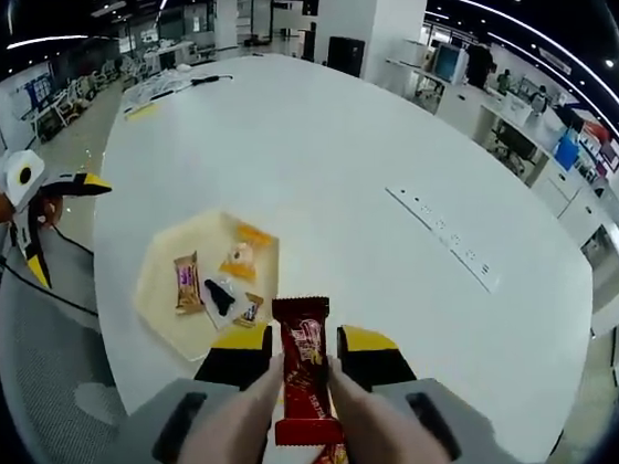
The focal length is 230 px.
### Roughly how far is the surface at (283,34) from the surface at (145,248) in the actual scene (mm)? Roughly is fine.
6705

### Checking: how far is the surface at (283,34) from my camera right now (mm)? Roughly is fine.
4487

### Which object lies further away from the lens, the surface at (178,147) or the surface at (145,248)?
surface at (178,147)

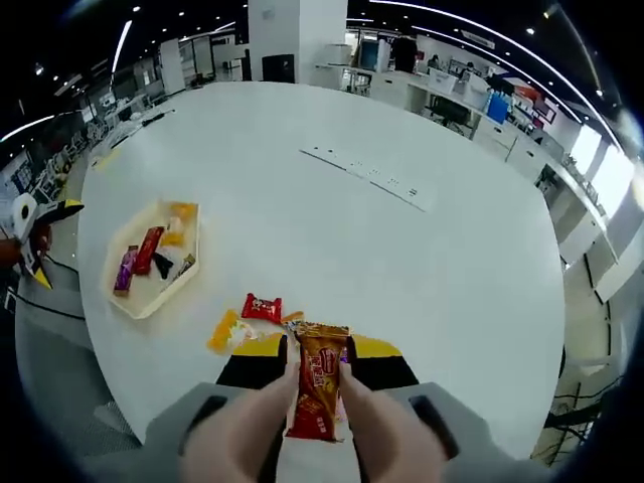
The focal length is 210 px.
### Roughly how far is the surface at (311,176) from the surface at (274,278) in the actual scene (mm)? Roughly is fine.
214

### Checking: how far is the surface at (311,176) from my camera right now (mm)? Roughly is fine.
384

### Which object lies further away from the lens, the surface at (451,219) or the surface at (274,278)?
surface at (451,219)

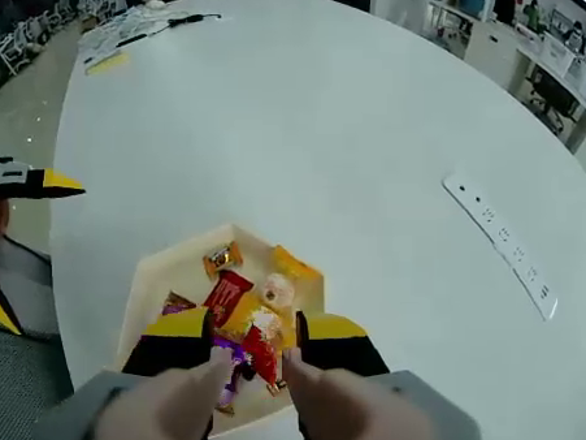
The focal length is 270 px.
### Roughly how far is the surface at (35,117) from the surface at (185,379) in the actual scene (mm)? Roughly is fine.
3335

### Checking: how far is the surface at (185,379) from my camera right now (mm)? Roughly is fine.
63

### Which object lies further away from the lens, the surface at (59,57) or the surface at (35,117)?
surface at (59,57)

